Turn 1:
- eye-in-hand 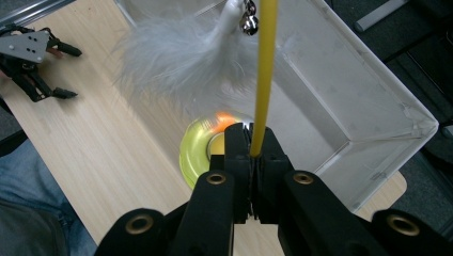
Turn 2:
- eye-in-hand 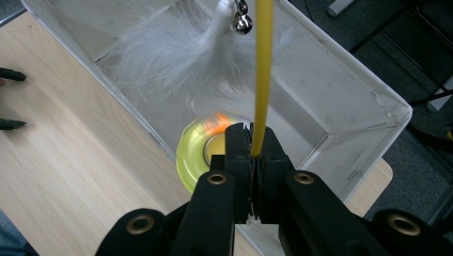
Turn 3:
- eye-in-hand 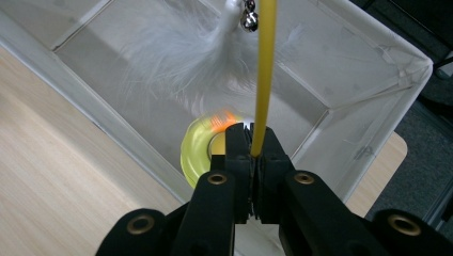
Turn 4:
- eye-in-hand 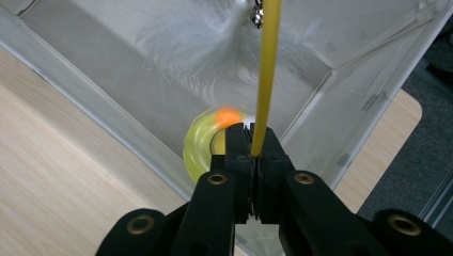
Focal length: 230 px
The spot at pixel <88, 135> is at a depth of 35.5cm.
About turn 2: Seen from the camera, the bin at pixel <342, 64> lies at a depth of 34.9cm.
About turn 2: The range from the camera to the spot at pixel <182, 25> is 50.6cm.
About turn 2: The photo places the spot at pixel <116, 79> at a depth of 47.1cm.
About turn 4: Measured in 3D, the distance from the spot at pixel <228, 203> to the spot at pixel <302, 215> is 2.0cm.
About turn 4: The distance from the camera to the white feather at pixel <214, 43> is 37.4cm.
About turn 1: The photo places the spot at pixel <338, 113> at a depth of 51.3cm.
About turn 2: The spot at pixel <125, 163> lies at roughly 44.7cm from the camera.
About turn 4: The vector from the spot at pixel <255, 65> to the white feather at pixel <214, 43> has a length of 7.6cm.
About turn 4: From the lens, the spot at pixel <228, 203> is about 6.4cm away.
